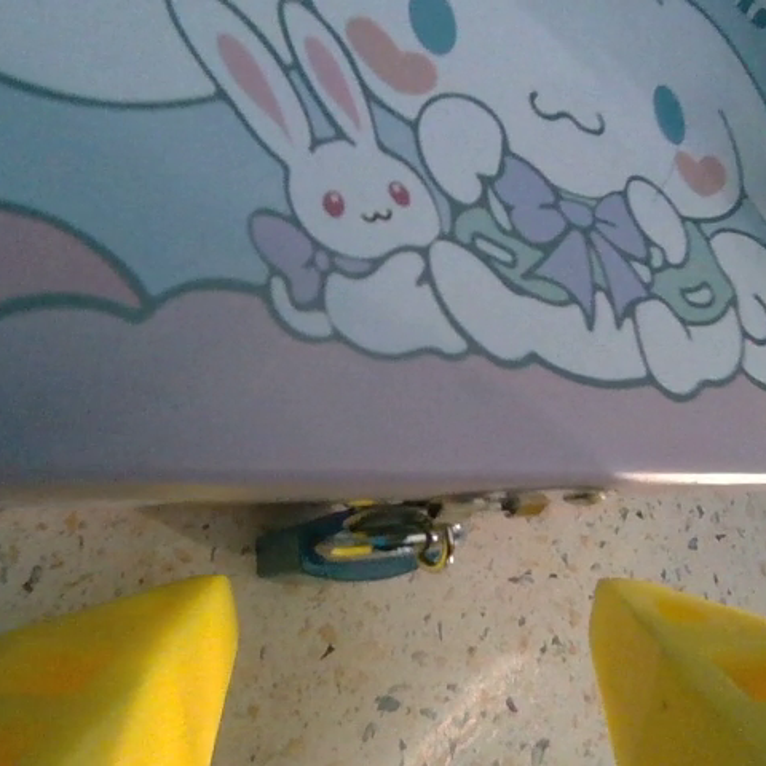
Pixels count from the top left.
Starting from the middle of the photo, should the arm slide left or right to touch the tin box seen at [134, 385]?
left
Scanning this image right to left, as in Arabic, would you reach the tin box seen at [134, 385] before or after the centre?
after
